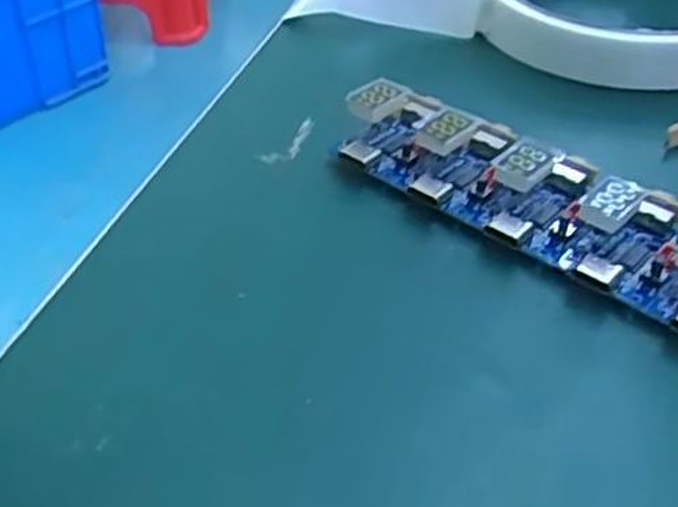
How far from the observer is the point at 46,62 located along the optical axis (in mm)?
1464

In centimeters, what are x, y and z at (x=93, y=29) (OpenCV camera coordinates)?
(-43.2, -39.3, 149.3)

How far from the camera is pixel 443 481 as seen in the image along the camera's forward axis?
0.907ft

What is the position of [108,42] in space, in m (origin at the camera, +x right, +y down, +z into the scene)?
(-0.424, -0.388, 1.560)

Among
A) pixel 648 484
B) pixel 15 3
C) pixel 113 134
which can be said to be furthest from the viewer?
pixel 113 134

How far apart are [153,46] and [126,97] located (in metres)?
0.13

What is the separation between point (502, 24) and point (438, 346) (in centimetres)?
9.9

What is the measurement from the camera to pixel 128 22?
5.343 feet

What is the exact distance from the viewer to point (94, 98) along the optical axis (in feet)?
5.03

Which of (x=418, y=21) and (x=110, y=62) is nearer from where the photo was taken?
(x=418, y=21)

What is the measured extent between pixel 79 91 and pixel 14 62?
0.13 m

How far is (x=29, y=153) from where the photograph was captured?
139.4 centimetres

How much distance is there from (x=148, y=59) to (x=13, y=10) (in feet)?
1.04

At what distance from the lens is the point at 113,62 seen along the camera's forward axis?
1578 mm

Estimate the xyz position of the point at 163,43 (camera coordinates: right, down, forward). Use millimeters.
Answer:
(-344, -412, 1667)

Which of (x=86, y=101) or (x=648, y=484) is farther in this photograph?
(x=86, y=101)

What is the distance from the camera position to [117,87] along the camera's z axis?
157.4 centimetres

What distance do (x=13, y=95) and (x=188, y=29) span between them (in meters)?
0.38

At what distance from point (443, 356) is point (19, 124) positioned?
1330 millimetres

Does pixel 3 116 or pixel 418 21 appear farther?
pixel 3 116

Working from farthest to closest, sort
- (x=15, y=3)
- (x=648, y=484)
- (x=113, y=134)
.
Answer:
1. (x=113, y=134)
2. (x=15, y=3)
3. (x=648, y=484)

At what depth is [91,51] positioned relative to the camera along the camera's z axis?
153.8 centimetres

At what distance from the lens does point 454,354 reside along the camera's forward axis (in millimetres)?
241
